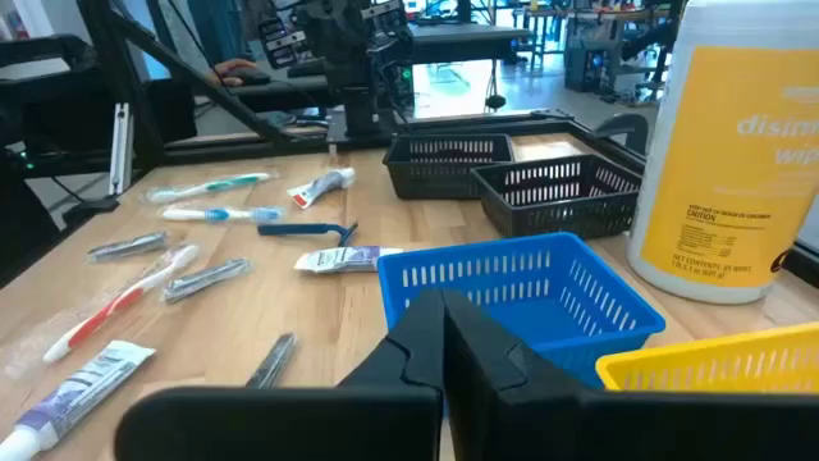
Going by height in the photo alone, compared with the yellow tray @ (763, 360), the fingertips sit higher.
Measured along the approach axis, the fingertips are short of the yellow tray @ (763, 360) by 3.3 inches.
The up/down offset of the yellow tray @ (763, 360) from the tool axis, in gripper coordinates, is 3.3 inches down.
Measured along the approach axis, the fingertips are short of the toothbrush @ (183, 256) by 11.2 inches.
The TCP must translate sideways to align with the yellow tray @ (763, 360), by 7.0 inches right.
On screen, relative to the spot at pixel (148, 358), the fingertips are higher.
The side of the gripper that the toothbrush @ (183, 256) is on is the left.
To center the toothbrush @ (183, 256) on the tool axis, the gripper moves 9.2 inches left and 4.4 inches down.
